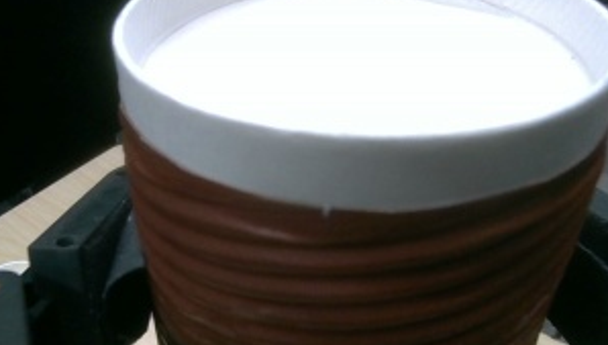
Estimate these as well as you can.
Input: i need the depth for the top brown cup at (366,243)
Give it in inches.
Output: Approx. 1.9 in.
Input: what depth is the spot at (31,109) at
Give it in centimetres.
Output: Approx. 94.7 cm.
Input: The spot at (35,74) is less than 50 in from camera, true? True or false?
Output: True.
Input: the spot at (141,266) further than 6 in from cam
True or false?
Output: False.
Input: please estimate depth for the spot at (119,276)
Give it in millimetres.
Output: Approx. 70 mm.
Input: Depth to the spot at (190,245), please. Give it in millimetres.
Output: Approx. 54 mm.
